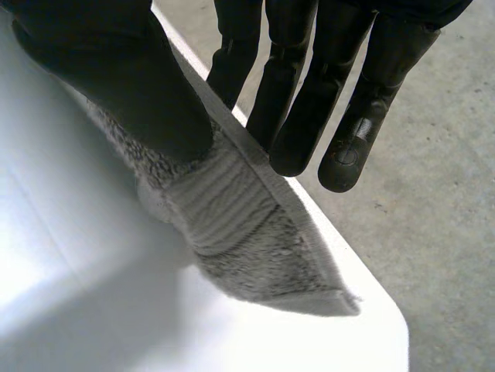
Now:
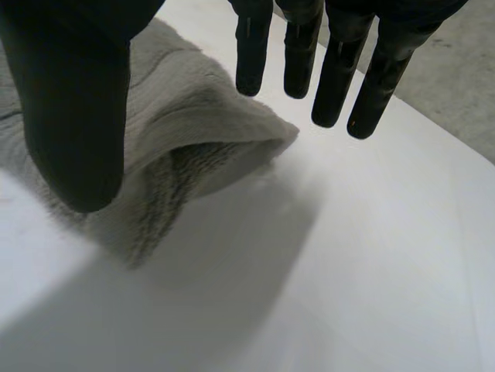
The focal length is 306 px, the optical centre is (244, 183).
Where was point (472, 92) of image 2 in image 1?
[395, 251]
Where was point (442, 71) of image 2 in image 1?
[377, 228]
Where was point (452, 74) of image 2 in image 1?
[384, 233]
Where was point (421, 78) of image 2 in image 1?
[361, 227]
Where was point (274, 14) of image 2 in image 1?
hidden
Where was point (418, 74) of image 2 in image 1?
[360, 223]
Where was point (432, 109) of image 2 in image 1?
[365, 254]
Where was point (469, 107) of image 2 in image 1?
[392, 262]
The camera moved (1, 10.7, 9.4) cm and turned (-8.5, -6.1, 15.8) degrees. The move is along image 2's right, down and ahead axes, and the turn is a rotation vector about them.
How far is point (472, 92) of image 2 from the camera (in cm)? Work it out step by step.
Match in image 1: (395, 251)
Lens distortion: small
Without the rotation = (395, 251) rotated by (8.5, 6.1, -15.8) degrees = (443, 158)
Disparity in y = 158 - 92 = 66 px
Pixels from centre = 158 - 183 = -25 px
Depth = (focal length × move down - pixels from centre × move ahead) / disparity = (306 × 10.7 - (-25) × 9.4) / 66 = (3274.2 - (-235)) / 66 = 3509.2 / 66 = 53.2 cm
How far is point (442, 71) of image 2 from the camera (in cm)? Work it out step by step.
Match in image 1: (377, 228)
Lens distortion: small
Without the rotation = (377, 228) rotated by (8.5, 6.1, -15.8) degrees = (419, 140)
Disparity in y = 140 - 71 = 69 px
Pixels from centre = 140 - 183 = -43 px
Depth = (focal length × move down - pixels from centre × move ahead) / disparity = (306 × 10.7 - (-43) × 9.4) / 69 = (3274.2 - (-404.2)) / 69 = 3678.4 / 69 = 53.3 cm
